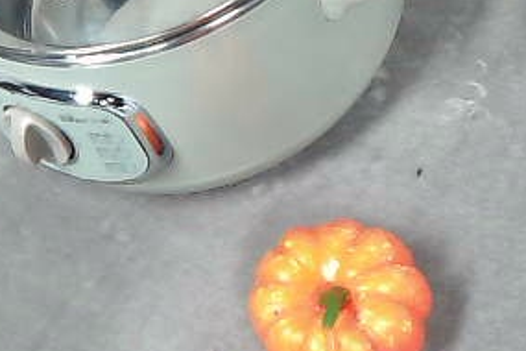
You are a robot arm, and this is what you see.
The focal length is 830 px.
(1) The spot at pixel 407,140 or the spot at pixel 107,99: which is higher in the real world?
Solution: the spot at pixel 107,99
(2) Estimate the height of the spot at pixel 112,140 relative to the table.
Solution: around 8.8 cm
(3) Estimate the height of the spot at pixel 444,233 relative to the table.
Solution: around 0.0 cm
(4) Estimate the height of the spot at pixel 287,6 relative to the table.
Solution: around 12.1 cm
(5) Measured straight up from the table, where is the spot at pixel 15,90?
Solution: around 11.6 cm
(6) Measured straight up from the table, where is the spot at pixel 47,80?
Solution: around 12.4 cm
